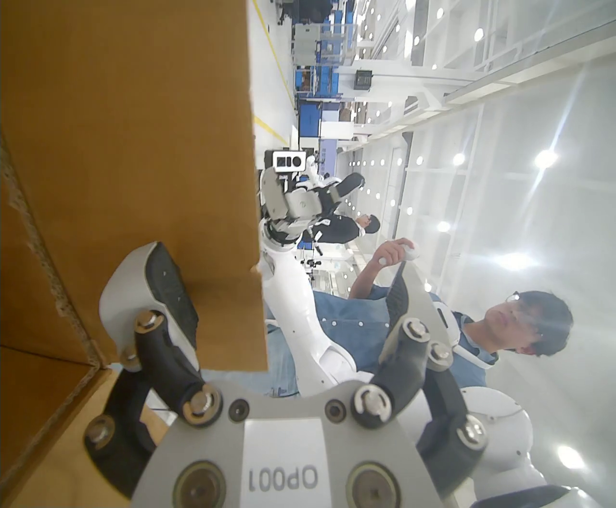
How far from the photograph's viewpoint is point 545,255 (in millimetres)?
3326

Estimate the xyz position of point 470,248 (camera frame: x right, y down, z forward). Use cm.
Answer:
(367.2, -3.4, 460.7)

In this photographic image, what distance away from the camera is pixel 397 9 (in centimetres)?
475.3

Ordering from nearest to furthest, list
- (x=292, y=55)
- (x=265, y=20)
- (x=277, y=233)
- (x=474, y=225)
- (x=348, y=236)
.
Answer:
(x=277, y=233)
(x=348, y=236)
(x=265, y=20)
(x=474, y=225)
(x=292, y=55)

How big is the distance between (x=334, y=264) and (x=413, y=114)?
414.3 cm

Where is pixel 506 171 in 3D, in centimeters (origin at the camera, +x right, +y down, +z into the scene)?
(377.8, -139.0, 383.0)

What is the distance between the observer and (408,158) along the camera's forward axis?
629.5 centimetres

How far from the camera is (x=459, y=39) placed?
4.25 metres

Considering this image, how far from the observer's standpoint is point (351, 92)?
5.70m

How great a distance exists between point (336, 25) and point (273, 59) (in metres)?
2.24

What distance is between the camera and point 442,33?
14.925 feet

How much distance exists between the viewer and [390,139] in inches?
257.38

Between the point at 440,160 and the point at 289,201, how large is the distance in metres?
6.33

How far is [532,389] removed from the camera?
3.27 metres

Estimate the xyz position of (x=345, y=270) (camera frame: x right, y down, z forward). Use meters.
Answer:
(1.429, 0.536, 6.245)

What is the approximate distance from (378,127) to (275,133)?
3282 millimetres

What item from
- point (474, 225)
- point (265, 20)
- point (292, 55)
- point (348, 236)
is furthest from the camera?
point (292, 55)

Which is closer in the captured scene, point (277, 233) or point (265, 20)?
point (277, 233)

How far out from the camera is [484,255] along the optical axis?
434.4 centimetres

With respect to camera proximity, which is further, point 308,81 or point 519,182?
point 308,81

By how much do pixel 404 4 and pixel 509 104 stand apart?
3.34 m

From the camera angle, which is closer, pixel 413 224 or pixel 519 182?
pixel 519 182

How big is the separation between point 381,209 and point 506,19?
4597mm
